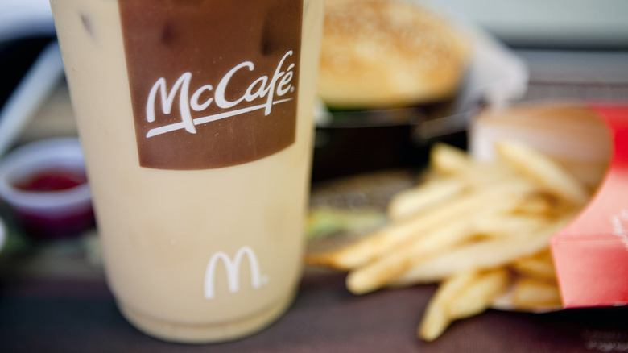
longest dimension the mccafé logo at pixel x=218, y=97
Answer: 4.2cm
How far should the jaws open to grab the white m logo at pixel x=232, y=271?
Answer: 1.8cm
